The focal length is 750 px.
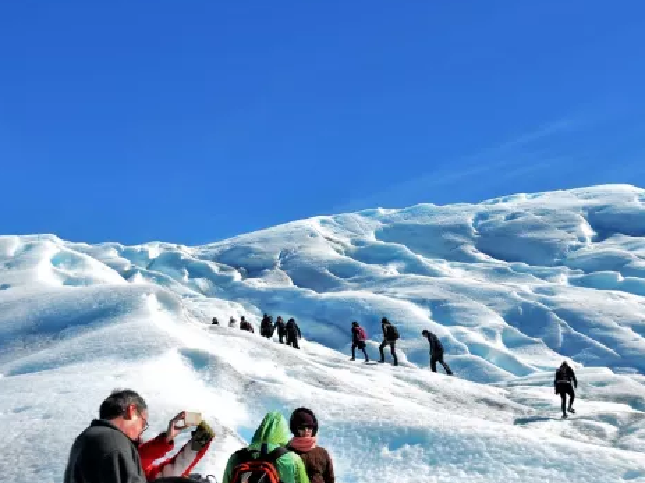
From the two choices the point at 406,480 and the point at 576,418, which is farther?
the point at 576,418

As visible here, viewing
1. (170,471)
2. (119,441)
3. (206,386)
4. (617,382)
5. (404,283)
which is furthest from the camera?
(404,283)

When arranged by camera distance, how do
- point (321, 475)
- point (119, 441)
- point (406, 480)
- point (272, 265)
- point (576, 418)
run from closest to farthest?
point (119, 441) < point (321, 475) < point (406, 480) < point (576, 418) < point (272, 265)

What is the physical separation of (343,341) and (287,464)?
46758 mm

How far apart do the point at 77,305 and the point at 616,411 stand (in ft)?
48.1

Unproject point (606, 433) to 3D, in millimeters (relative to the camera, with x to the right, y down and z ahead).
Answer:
(6400, 4332, 16759)

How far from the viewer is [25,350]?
59.2 feet

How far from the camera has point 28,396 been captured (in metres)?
12.4

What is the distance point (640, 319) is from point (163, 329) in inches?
1602

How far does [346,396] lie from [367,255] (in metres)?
62.6

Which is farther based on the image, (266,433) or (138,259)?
(138,259)

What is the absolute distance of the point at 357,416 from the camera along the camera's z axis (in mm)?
12391

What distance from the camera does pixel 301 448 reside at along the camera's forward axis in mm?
5758

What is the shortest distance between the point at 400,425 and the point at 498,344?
122 ft

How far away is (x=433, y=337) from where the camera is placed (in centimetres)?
2584

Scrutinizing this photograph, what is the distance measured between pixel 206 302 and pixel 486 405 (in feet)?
137

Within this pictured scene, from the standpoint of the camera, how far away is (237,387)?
559 inches

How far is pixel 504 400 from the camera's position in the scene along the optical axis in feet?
67.7

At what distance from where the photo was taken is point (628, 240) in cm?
7358

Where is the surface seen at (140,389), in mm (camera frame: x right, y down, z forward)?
(-2951, 2394, 12416)

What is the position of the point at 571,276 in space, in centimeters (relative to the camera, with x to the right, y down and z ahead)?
(2186, 307, 6511)

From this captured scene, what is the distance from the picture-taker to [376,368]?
2320 cm

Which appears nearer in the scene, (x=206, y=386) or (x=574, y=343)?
(x=206, y=386)
